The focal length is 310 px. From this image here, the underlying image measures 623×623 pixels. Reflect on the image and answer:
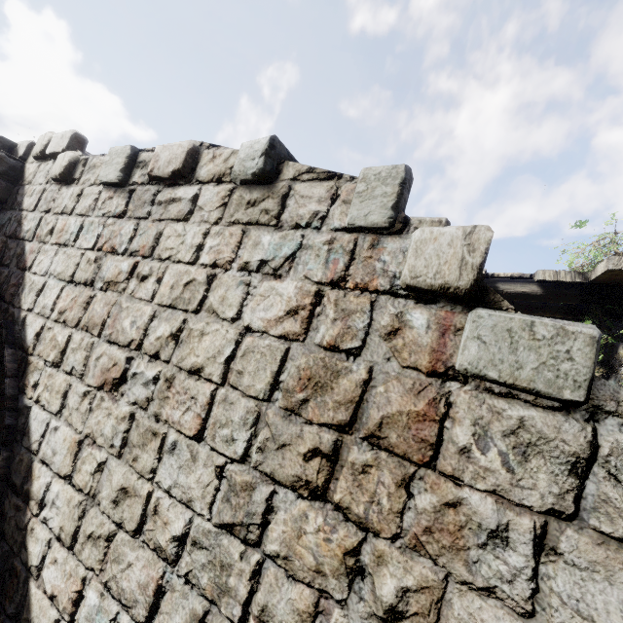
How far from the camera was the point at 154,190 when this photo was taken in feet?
10.6

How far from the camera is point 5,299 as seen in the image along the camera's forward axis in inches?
156

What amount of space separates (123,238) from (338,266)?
8.14 ft

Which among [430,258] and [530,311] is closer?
[430,258]

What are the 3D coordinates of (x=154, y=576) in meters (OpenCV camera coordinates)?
(-1.09, 1.83, 2.15)

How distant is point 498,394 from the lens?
154 centimetres

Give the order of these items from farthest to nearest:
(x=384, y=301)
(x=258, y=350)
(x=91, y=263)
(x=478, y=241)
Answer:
(x=91, y=263), (x=258, y=350), (x=384, y=301), (x=478, y=241)

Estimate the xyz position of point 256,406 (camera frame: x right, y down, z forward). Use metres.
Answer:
(-0.36, 0.63, 2.07)

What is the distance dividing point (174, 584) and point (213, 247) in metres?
2.44

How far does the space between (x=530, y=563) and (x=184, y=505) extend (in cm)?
202

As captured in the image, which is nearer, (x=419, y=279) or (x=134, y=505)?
(x=419, y=279)

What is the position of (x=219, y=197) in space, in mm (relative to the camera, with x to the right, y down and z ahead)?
(-831, -1033, 2814)

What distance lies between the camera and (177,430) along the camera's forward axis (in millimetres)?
2326

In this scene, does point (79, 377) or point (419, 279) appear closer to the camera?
point (419, 279)

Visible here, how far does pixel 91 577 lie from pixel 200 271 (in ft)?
8.27

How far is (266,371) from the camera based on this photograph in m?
2.10

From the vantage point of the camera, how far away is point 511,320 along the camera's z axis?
5.11ft

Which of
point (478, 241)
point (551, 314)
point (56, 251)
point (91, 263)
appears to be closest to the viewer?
point (478, 241)

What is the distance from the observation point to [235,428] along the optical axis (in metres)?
2.11

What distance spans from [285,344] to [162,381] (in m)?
1.13

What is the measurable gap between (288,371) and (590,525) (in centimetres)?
158

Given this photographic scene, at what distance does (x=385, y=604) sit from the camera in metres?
1.53

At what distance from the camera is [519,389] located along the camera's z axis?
1.50 meters
